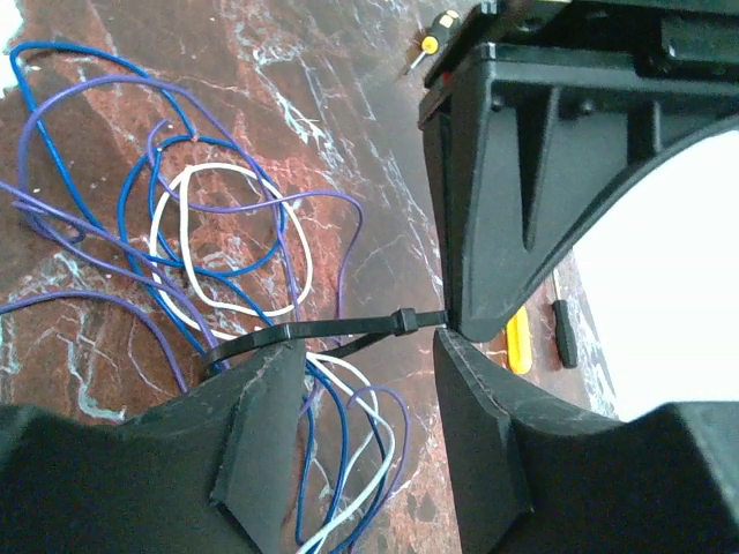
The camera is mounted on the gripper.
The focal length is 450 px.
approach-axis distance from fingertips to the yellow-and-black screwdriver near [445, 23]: 15.0 in.
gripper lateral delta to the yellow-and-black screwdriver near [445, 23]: Right: 2.9 in.
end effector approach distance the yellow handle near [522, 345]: 4.3 in.
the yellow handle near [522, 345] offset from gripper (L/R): Right: 4.9 in.
